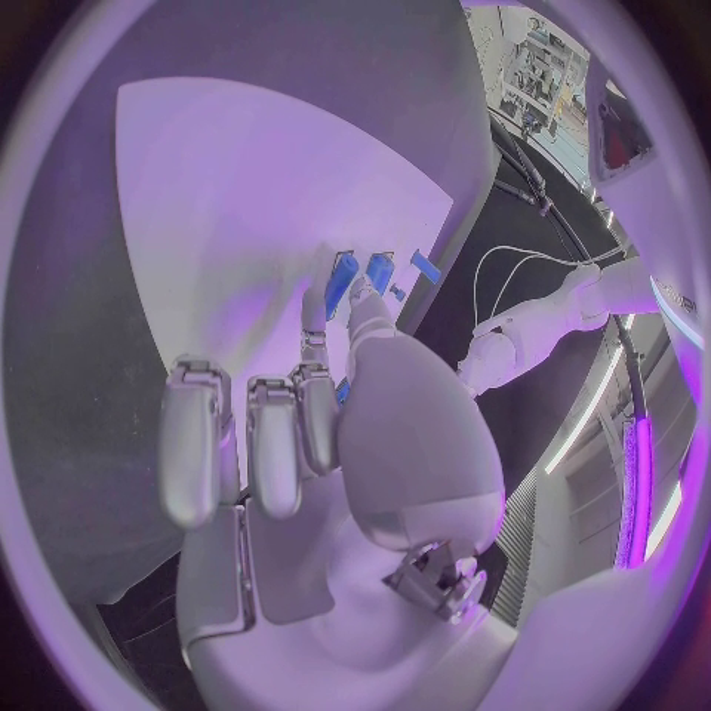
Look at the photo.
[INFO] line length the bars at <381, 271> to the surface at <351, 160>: 7 centimeters
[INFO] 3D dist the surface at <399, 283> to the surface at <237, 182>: 25 centimeters
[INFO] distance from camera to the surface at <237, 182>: 7 centimeters
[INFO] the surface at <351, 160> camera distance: 10 centimeters
